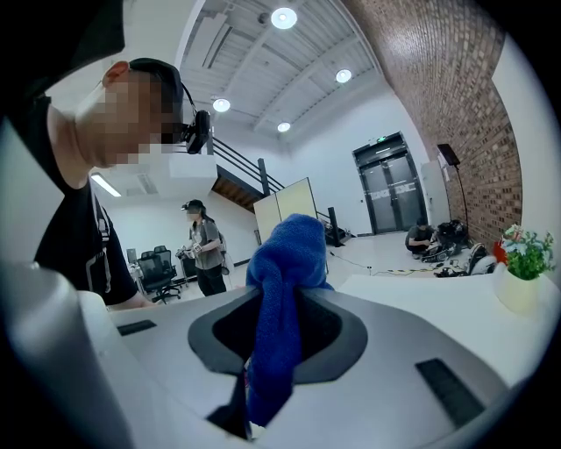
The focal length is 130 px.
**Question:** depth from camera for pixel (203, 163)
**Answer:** Looks like 2.91 m.

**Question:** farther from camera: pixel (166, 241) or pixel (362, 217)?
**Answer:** My answer is pixel (362, 217).

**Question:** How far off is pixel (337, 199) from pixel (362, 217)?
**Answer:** 1.24 m or so.

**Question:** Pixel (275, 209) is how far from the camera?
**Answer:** It's 3.17 m away.

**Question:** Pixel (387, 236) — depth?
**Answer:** Close to 3.70 m.

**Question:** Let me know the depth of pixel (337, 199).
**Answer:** The depth is 5.22 m.

